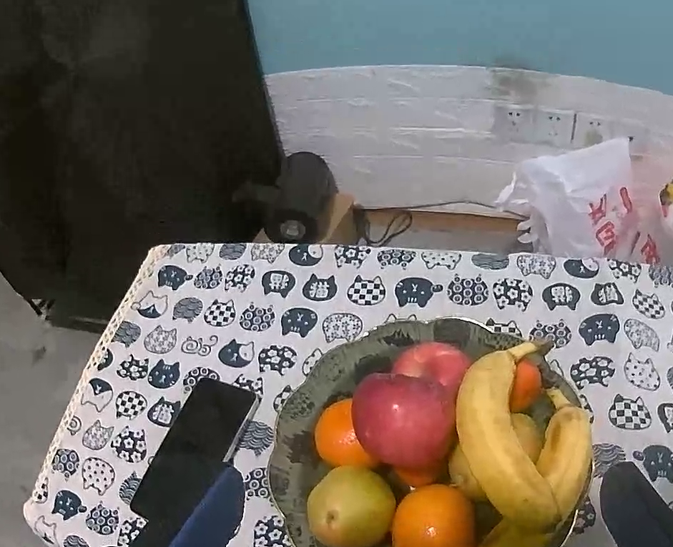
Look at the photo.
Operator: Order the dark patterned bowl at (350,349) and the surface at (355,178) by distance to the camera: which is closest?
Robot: The dark patterned bowl at (350,349) is closer to the camera.
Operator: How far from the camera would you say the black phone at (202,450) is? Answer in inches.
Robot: It's roughly 14.8 inches from the lens.
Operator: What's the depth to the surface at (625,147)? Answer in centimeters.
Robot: The camera is 75.9 centimeters from the surface at (625,147).
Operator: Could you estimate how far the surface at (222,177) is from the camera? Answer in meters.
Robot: Roughly 0.849 meters.
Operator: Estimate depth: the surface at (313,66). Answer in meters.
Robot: It's 0.892 meters away.
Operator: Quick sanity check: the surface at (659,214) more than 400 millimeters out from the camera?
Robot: Yes.
